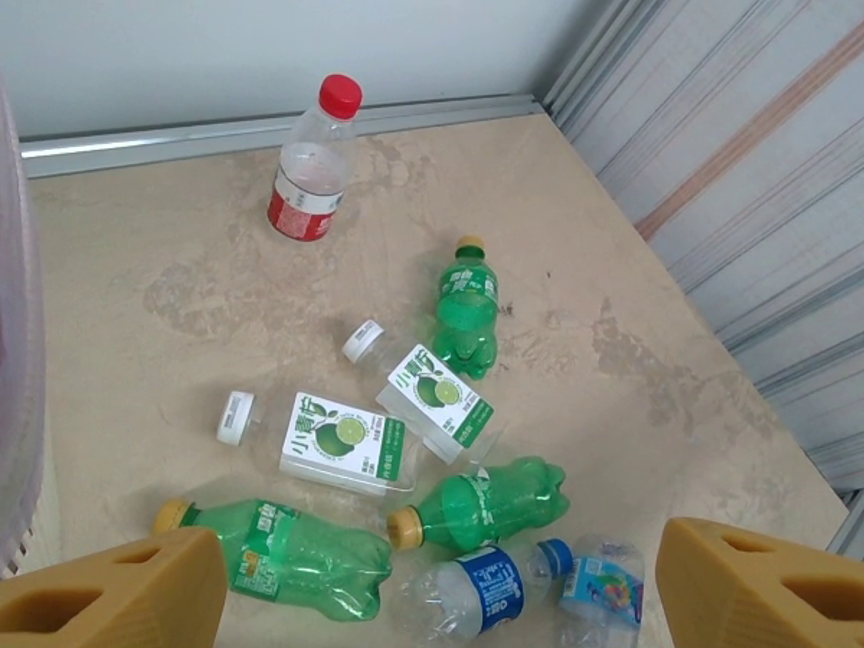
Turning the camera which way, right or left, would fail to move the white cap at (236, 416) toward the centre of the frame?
Right.

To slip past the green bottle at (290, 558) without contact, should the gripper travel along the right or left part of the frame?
Right.

